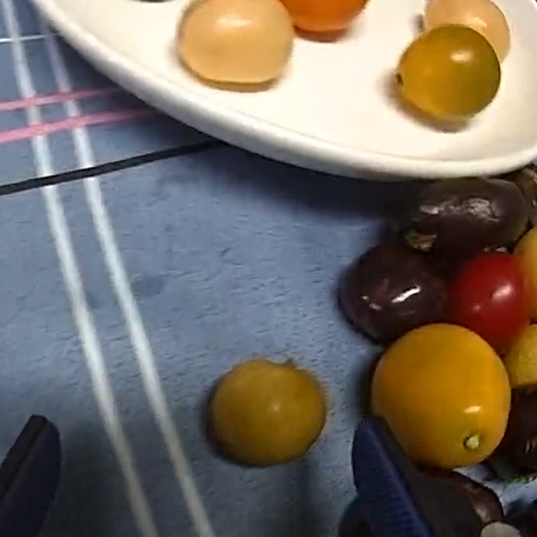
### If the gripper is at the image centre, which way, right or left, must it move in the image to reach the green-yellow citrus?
right

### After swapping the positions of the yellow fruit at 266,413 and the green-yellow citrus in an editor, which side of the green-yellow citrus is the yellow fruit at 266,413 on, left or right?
right

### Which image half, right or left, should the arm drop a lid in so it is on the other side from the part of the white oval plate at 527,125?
left

